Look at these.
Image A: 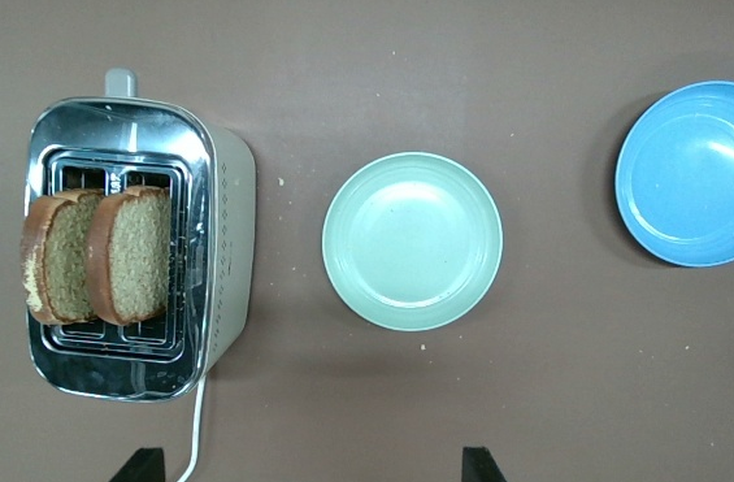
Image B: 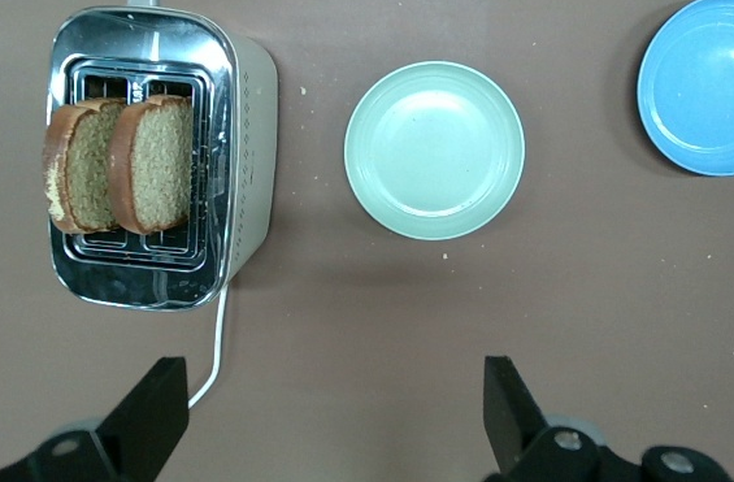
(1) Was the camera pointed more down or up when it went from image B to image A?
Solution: up
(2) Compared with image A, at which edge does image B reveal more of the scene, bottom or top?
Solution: bottom
